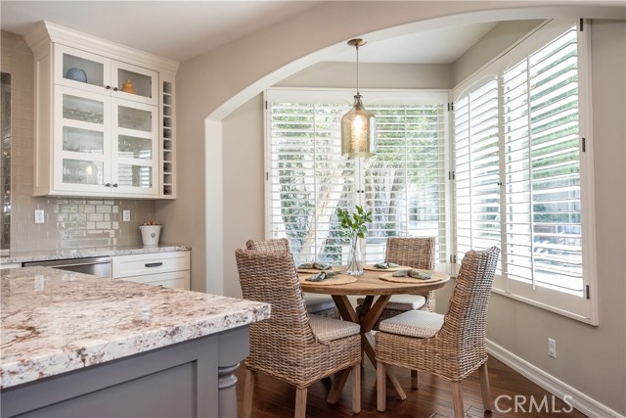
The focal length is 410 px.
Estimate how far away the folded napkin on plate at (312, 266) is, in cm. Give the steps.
Opposite edges: (298, 265), (331, 268)
Actual span ~ 24.7 cm
Span in the image = sqrt((331 - 298)**2 + (268 - 265)**2) = 33 px
Depth = focal length * actual span / span in the image = 410 * 24.7 / 33 = 306.9 cm
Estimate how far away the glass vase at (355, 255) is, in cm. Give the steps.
Opposite edges: (355, 235), (354, 275)
Actual span ~ 28.4 cm
Span in the image = sqrt((355 - 354)**2 + (275 - 235)**2) = 40 px
Depth = focal length * actual span / span in the image = 410 * 28.4 / 40 = 291.1 cm
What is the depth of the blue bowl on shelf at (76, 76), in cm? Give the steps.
Opposite edges: (65, 74), (87, 79)
Actual span ~ 18.1 cm
Span in the image = sqrt((87 - 65)**2 + (79 - 74)**2) = 23 px
Depth = focal length * actual span / span in the image = 410 * 18.1 / 23 = 322.7 cm
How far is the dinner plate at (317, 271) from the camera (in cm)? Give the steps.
Opposite edges: (297, 270), (342, 270)
Actual span ~ 32.4 cm
Span in the image = 342 - 297 = 45 px
Depth = focal length * actual span / span in the image = 410 * 32.4 / 45 = 295.2 cm
